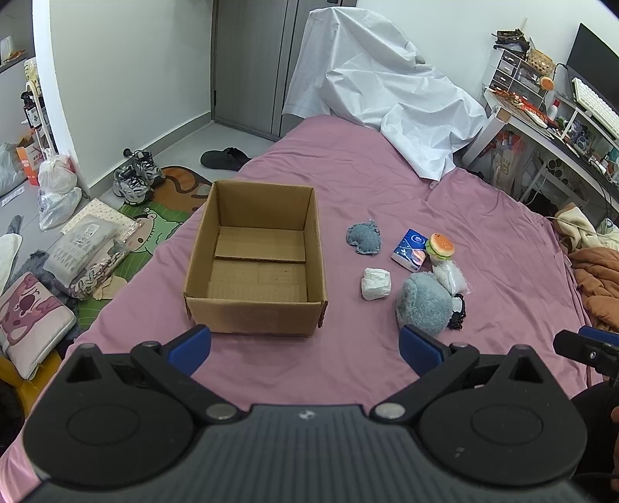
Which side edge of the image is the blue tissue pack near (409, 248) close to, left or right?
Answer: right
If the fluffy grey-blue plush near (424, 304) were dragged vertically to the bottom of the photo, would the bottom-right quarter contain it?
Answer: yes
